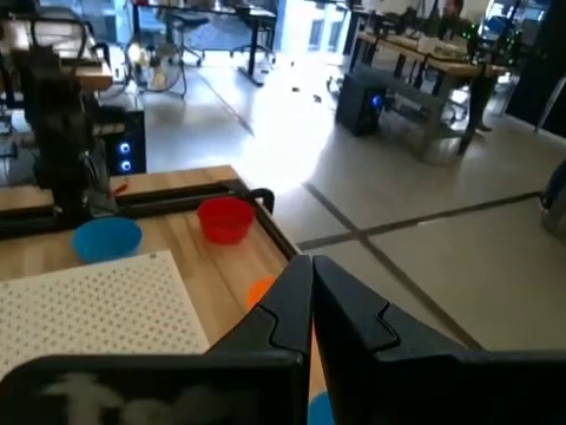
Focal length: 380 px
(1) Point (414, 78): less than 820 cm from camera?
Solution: Yes.
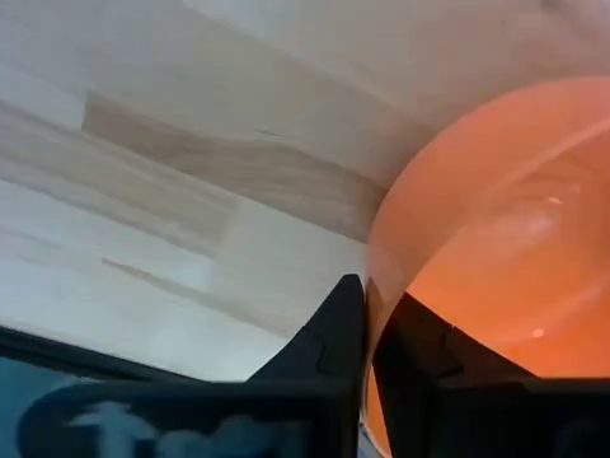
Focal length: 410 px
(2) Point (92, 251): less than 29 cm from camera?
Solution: Yes.
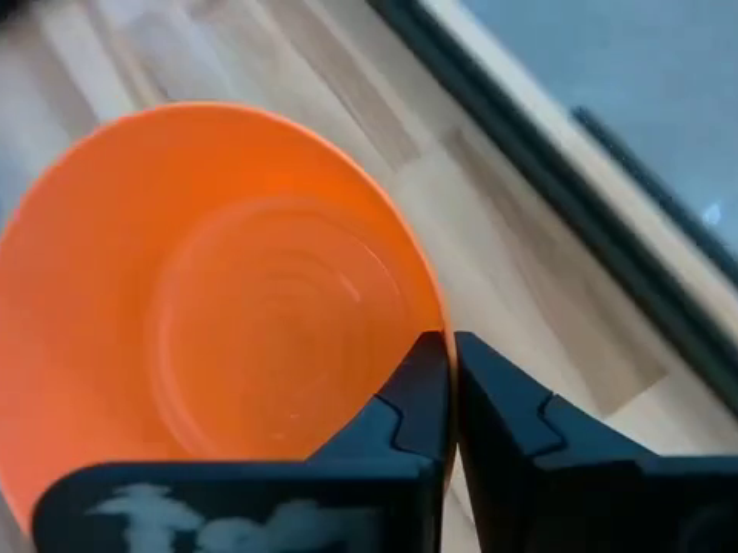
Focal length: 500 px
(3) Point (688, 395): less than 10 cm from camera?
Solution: No.
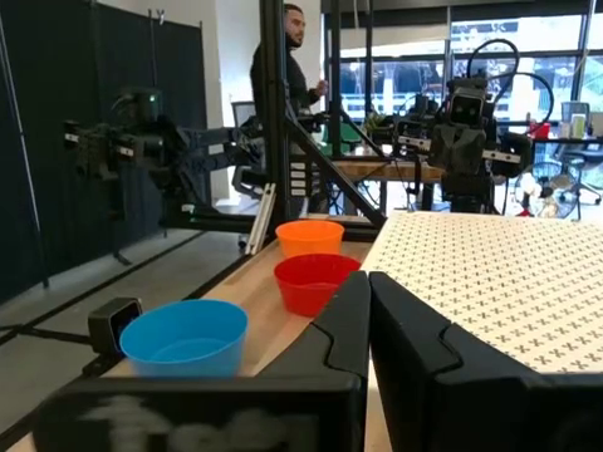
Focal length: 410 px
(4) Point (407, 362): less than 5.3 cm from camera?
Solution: No.
